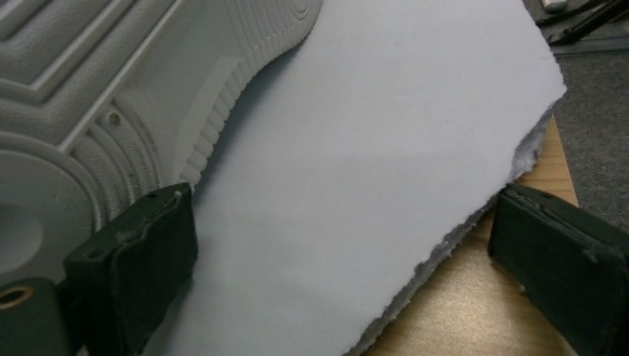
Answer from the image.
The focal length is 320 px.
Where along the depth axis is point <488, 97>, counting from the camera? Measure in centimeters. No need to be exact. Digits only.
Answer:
11
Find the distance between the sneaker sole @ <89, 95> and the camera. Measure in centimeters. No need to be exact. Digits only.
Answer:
7
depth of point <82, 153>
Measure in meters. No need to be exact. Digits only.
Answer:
0.07
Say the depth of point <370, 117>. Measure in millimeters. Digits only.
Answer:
111
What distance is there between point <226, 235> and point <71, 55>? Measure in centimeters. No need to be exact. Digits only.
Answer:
6
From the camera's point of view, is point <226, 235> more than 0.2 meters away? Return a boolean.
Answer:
False
